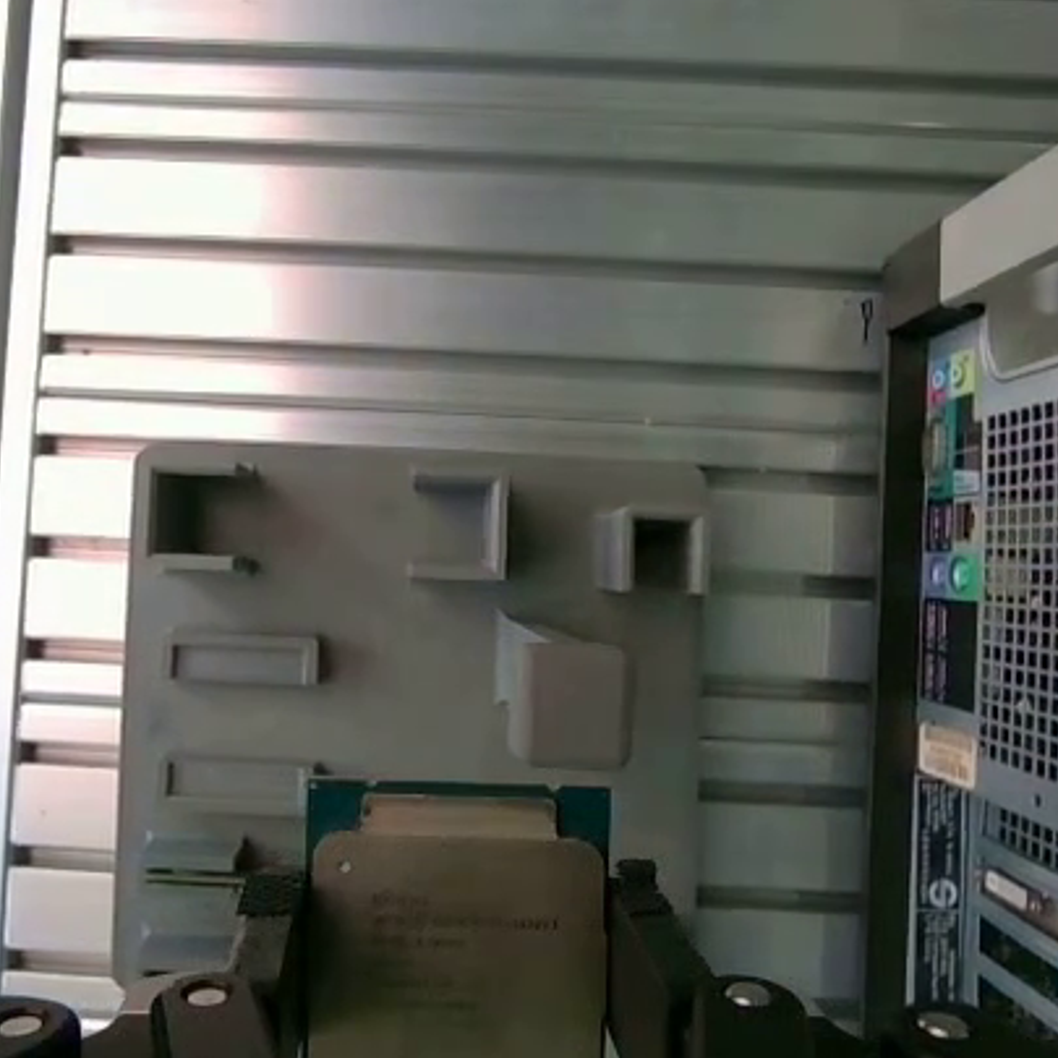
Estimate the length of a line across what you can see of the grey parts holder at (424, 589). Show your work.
Real span ≈ 21.5 cm
Edge pixels: (127, 710), (697, 722)
Span in pixels = √((697 − 127)² + (722 − 710)²) = 570 px
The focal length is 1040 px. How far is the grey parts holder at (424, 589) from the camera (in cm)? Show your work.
Depth = focal length × real span / span in pixels = 1040 × 21.5 / 570 = 39.2 cm
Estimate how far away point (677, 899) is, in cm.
38.7
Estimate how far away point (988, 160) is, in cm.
40.2
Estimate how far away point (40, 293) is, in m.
0.410
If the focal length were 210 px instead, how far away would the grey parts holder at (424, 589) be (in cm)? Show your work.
Depth = focal length × real span / span in pixels = 210 × 21.5 / 570 = 7.9 cm
